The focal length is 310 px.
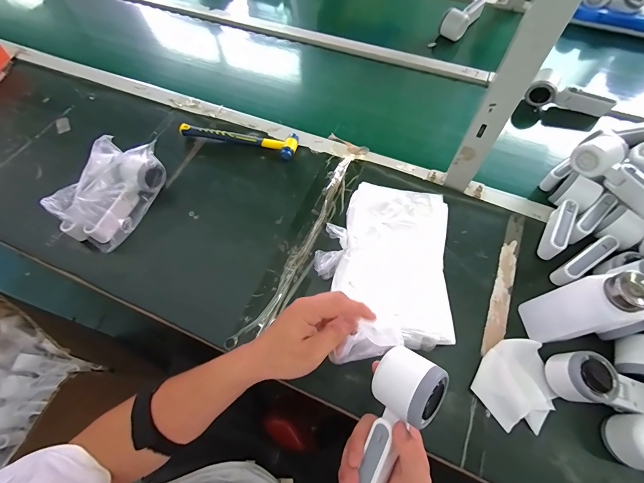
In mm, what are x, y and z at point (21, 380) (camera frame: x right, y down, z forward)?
(-642, 297, 668)

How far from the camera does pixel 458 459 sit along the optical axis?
1.282ft

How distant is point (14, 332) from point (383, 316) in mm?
934

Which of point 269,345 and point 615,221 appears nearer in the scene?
point 269,345

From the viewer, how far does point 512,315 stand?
47.0cm

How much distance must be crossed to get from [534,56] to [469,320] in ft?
1.135

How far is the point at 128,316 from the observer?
126.7 cm

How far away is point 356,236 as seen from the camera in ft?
1.548

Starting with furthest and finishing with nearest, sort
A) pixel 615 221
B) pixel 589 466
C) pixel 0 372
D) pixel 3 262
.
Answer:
1. pixel 3 262
2. pixel 0 372
3. pixel 615 221
4. pixel 589 466

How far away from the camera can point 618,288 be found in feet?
1.078

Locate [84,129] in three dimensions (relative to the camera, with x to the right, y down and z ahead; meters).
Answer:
(-0.518, -0.245, 0.683)

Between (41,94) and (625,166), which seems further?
(41,94)

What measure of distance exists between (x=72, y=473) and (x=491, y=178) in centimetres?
73.2

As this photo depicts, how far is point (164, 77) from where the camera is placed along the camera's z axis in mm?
863

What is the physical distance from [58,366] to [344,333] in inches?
28.12

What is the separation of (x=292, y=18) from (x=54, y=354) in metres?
1.636

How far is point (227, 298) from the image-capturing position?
0.491 meters

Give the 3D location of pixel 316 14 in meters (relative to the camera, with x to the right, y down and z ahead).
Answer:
(-0.029, -1.141, 1.575)

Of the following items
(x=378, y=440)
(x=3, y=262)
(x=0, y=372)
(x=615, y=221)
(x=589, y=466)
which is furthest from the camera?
(x=3, y=262)

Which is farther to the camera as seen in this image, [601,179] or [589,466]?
[601,179]

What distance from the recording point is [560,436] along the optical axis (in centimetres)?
40.4

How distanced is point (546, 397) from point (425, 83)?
671 millimetres

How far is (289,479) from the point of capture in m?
0.502
